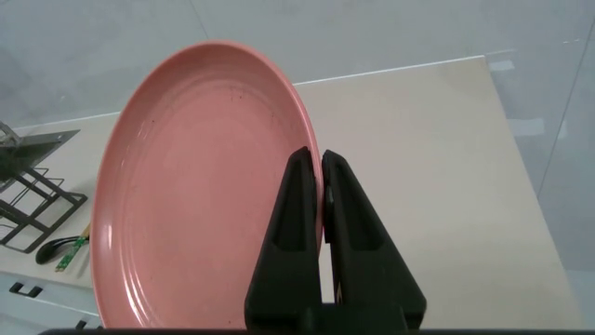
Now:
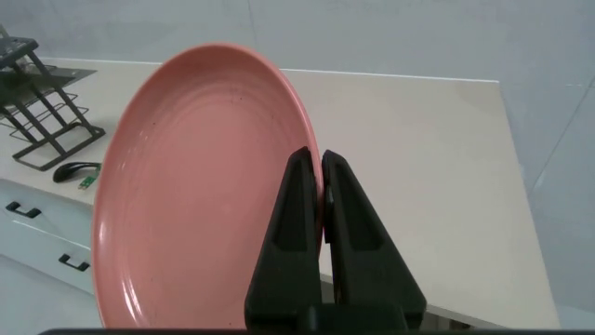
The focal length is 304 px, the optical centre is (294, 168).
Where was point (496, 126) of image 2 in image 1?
[488, 109]
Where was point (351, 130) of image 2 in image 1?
[330, 147]
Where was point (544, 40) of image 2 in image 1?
[524, 0]
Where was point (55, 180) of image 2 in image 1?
[38, 261]
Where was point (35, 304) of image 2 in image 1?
out of view
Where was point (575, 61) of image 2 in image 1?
[566, 15]
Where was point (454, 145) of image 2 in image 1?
[442, 143]
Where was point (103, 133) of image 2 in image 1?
[85, 199]
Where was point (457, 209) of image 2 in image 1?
[454, 225]
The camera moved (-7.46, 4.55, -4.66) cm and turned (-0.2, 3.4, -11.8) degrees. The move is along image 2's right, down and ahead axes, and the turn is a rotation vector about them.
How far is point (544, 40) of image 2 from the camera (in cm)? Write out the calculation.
Match in image 1: (524, 0)
Lens distortion: small
With the camera's turn undone = (524, 0) rotated by (0.2, -3.4, 11.8) degrees = (525, 53)
Parallax in x = 525 − 544 = -19 px
Pixels from centre = 525 − 294 = 231 px
Depth = (focal length × move right − pixels from centre × move ahead) / parallax = (304 × (-7.46) − 231 × (-4.66)) / (-19) = (-2267.84 − (-1076.46)) / (-19) = -1191.38 / (-19) = 62.7 cm
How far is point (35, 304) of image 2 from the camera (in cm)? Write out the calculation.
Match in image 1: out of view, so can't triangulate
Depth ≈ 124.8 cm
